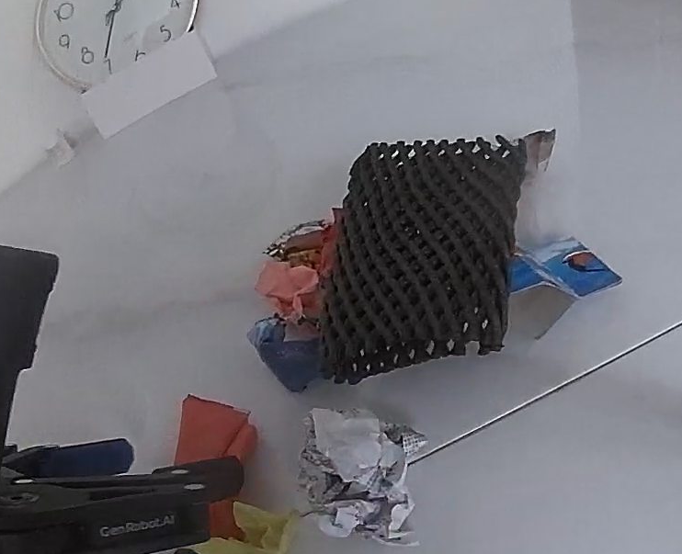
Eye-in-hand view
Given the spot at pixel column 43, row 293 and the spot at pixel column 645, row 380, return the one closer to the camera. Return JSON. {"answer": "spot at pixel column 43, row 293"}
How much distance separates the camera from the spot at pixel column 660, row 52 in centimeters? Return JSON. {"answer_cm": 47.5}
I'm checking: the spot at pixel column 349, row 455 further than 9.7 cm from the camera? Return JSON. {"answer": true}
